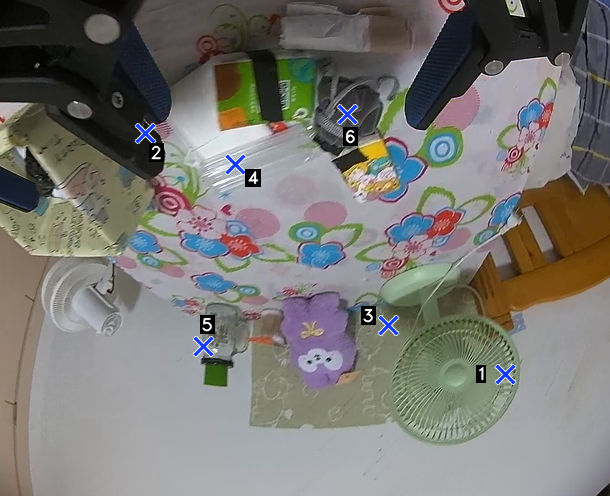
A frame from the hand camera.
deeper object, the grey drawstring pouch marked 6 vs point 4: Point 4.
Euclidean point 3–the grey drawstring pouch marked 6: 22.2 inches.
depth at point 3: 25.5 inches.
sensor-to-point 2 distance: 3.3 inches.
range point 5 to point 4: 18.8 inches.
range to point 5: 22.6 inches.
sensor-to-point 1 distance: 13.0 inches.
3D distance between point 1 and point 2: 20.1 inches.
